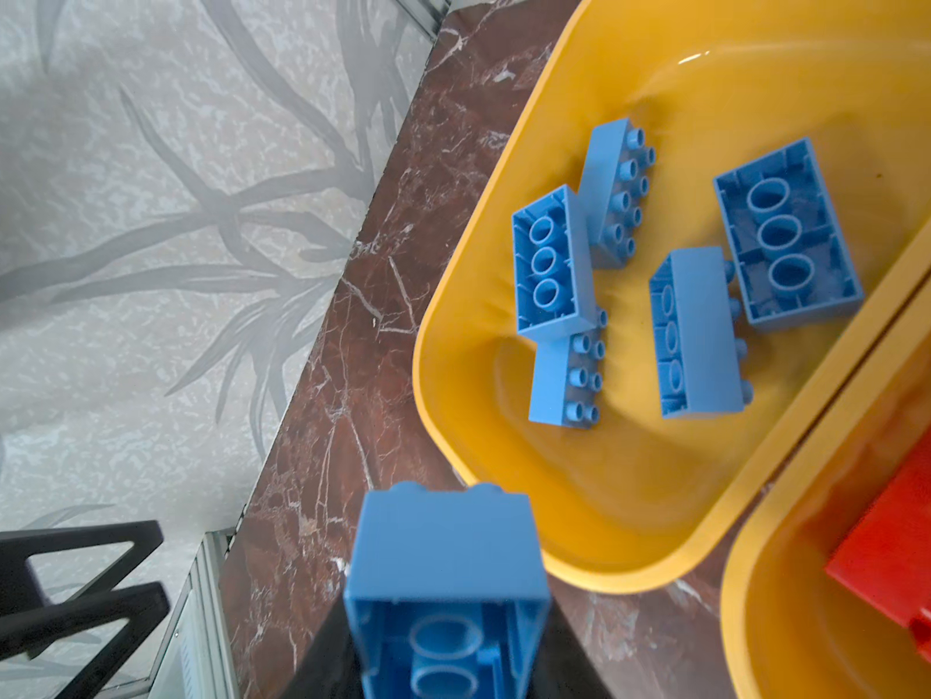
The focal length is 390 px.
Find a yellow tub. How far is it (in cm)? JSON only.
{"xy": [882, 78], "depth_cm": 15.3}
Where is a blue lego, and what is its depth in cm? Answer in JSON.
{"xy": [800, 285], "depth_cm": 14.2}
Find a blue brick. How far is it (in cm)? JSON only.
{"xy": [700, 353], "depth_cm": 15.4}
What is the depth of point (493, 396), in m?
0.25
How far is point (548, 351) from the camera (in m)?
0.20
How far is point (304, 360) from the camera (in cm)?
56.6
